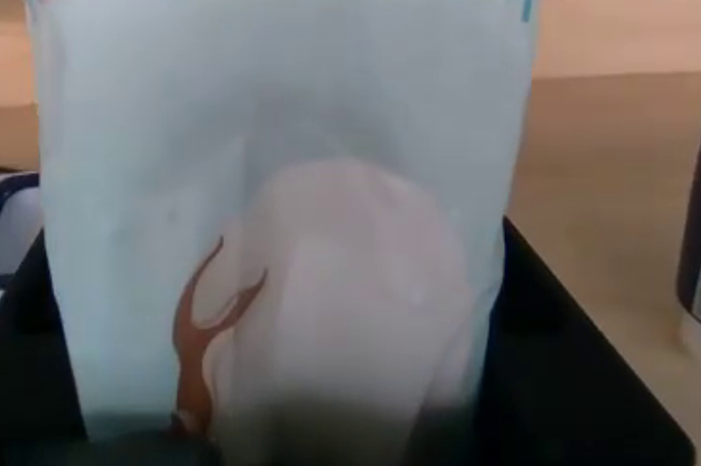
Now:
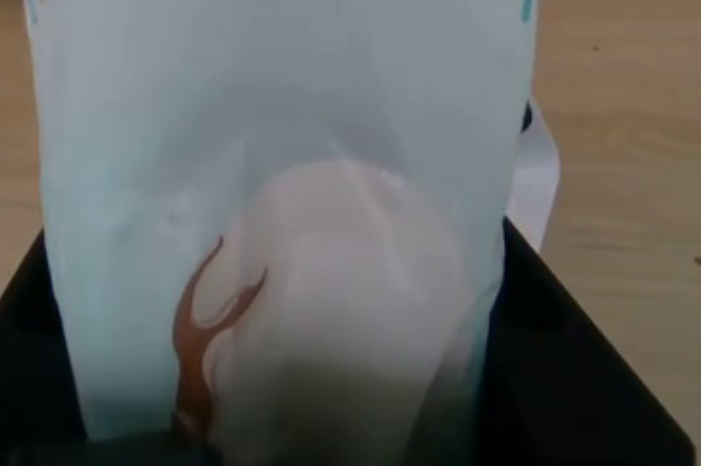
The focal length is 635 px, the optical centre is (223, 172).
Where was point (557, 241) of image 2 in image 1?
hidden
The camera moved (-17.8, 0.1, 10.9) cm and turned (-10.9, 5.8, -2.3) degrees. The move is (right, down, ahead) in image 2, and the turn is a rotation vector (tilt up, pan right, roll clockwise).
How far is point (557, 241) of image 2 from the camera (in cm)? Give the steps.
In image 1: hidden, so can't triangulate
Estimated depth ≈ 23.7 cm
